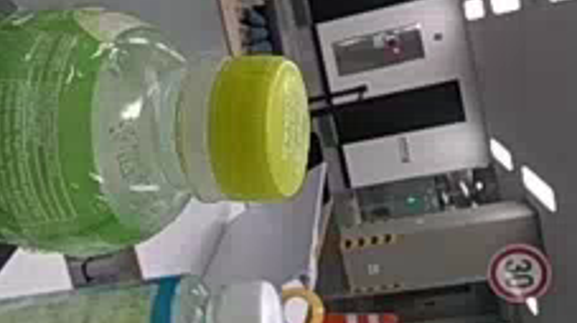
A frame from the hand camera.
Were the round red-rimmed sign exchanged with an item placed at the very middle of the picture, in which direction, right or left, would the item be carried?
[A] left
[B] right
[B]

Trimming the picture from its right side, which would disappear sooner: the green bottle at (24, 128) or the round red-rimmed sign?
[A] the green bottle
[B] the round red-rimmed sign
[B]

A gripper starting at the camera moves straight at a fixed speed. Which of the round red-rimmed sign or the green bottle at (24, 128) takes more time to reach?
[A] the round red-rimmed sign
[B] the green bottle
[A]

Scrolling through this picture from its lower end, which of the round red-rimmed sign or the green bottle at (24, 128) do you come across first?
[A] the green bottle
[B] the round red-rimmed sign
[B]

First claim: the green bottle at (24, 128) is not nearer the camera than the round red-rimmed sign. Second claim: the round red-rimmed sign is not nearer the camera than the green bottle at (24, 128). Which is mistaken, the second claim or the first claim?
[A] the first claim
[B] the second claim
[A]

